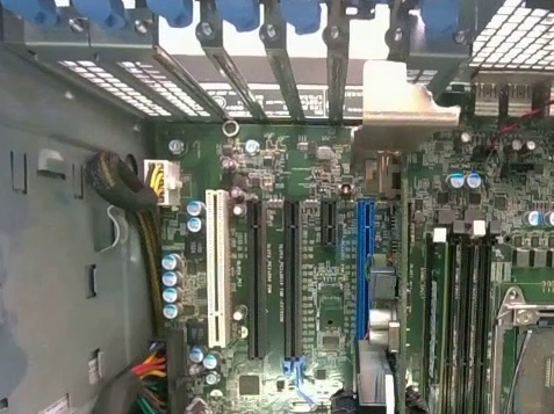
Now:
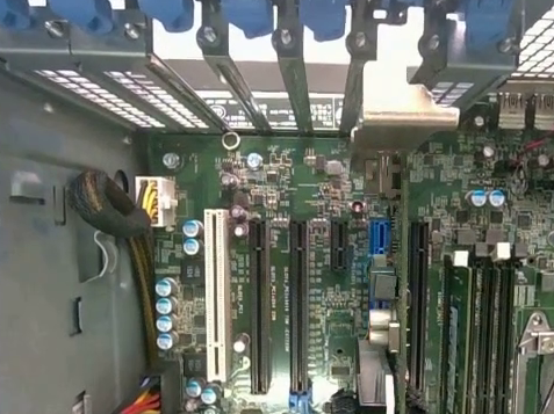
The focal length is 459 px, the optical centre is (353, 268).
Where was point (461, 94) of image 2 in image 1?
[429, 81]
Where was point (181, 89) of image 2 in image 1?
[184, 79]
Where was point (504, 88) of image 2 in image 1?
[478, 79]
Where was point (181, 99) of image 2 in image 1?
[185, 87]
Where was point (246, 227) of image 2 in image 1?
[244, 207]
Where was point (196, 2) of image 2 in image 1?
[195, 2]
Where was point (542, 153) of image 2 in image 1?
[517, 139]
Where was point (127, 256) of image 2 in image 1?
[136, 233]
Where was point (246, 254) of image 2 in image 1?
[245, 232]
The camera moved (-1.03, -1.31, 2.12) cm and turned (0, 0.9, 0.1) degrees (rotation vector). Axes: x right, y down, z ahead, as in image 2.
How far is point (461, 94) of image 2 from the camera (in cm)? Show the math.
In image 1: (429, 81)
Lens distortion: small
Without the rotation = (429, 81) rotated by (0, -0.9, -0.1) degrees = (421, 81)
Parallax in x = 421 - 461 = -40 px
Pixels from centre = 421 - 353 = 68 px
Depth = (focal length · move right - pixels from centre · move ahead) / parallax = (459 · (-1.03) - 68 · 2.12) / (-40) = (-472.77 - 144.16) / (-40) = -616.93 / (-40) = 15.4 cm
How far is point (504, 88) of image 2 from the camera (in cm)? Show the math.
In image 1: (478, 79)
Lens distortion: small
Without the rotation = (478, 79) rotated by (0, -0.9, -0.1) degrees = (470, 80)
Parallax in x = 470 - 504 = -34 px
Pixels from centre = 470 - 353 = 117 px
Depth = (focal length · move right - pixels from centre · move ahead) / parallax = (459 · (-1.03) - 117 · 2.12) / (-34) = (-472.77 - 248.04) / (-34) = -720.81 / (-34) = 21.2 cm
